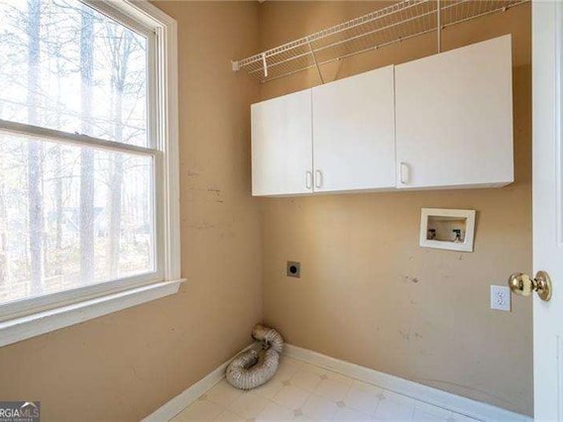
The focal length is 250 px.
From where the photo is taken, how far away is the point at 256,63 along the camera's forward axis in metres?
1.88

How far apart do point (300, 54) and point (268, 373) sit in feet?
7.00

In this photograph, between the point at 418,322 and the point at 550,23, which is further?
the point at 418,322

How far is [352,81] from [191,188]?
1.08 metres

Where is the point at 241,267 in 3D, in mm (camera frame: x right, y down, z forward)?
(-287, 418, 1855)

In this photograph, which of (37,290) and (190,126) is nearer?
(37,290)

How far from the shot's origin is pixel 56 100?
1089 millimetres

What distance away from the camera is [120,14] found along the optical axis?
4.16 ft

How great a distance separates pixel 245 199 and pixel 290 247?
1.63 feet

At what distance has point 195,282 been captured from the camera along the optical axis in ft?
5.08

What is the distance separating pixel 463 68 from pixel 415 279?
1.10 metres

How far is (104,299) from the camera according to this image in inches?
45.0

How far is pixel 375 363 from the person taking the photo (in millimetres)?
1586

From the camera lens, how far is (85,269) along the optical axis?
116 cm

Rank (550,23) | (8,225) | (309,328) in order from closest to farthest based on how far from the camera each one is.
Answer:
(550,23) → (8,225) → (309,328)

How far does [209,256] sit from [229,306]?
0.41 m

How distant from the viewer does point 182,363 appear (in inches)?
58.3

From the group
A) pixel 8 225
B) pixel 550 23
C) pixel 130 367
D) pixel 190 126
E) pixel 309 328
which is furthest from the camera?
pixel 309 328

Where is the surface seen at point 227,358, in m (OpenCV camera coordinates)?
(-0.36, 1.01, 1.74)

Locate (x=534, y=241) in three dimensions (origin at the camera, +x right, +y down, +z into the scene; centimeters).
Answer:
(68, 8, 63)

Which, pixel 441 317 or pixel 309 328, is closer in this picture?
pixel 441 317

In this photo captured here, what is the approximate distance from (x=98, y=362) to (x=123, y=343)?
0.10m

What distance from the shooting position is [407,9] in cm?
135
